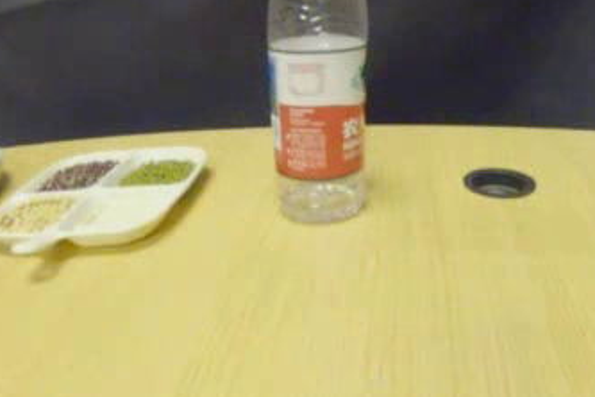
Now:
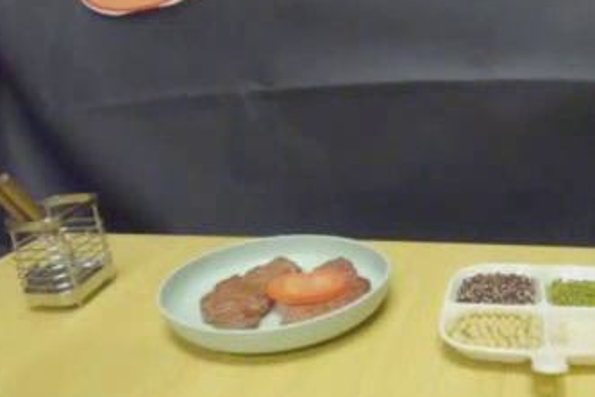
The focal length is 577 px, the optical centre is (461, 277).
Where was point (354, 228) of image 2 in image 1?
[48, 137]
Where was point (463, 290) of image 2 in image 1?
[48, 181]
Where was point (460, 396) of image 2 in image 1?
out of view
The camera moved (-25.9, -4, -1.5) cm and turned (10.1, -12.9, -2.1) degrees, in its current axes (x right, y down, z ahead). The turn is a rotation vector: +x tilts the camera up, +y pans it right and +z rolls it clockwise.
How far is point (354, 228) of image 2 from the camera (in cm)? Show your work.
Same point in image 1: (48, 137)
Lens distortion: too large to triangulate
Depth ≈ 76.3 cm
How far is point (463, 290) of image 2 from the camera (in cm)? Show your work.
Same point in image 1: (48, 181)
Lens distortion: too large to triangulate
Depth ≈ 49.6 cm
